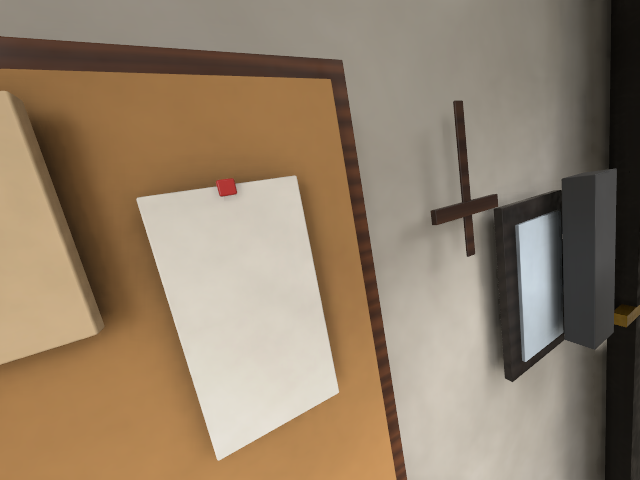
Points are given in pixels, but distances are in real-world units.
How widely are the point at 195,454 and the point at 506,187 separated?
2.848ft

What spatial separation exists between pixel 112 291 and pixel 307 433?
283 mm

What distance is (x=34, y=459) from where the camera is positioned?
20.3 cm

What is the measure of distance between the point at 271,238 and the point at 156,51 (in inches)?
8.13

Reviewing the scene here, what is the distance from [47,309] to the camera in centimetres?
17.6

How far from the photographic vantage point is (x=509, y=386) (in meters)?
0.763

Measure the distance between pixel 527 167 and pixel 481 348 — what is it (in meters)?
0.548

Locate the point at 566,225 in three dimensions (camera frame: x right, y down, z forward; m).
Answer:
(0.631, -0.037, 0.616)

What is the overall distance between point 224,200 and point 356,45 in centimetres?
42.7

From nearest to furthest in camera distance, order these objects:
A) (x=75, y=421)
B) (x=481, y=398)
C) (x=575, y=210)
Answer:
(x=75, y=421), (x=575, y=210), (x=481, y=398)

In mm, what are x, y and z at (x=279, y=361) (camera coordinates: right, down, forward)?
(-43, 129, 255)

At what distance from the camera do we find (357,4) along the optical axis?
0.443m

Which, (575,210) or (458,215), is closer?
(458,215)

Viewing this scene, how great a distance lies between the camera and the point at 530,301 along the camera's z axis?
0.638 metres

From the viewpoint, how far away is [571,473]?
1.024 m

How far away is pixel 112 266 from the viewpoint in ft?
0.706

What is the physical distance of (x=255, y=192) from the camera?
0.231 m

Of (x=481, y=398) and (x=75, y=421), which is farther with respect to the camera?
(x=481, y=398)

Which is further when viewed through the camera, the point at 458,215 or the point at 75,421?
the point at 458,215

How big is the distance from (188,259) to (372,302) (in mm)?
254

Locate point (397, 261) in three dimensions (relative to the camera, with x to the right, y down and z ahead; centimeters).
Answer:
(17.1, 4.7, 52.9)

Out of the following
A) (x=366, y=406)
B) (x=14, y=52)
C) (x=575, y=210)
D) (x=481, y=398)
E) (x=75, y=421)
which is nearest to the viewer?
(x=14, y=52)

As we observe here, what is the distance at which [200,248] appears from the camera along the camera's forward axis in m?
0.215
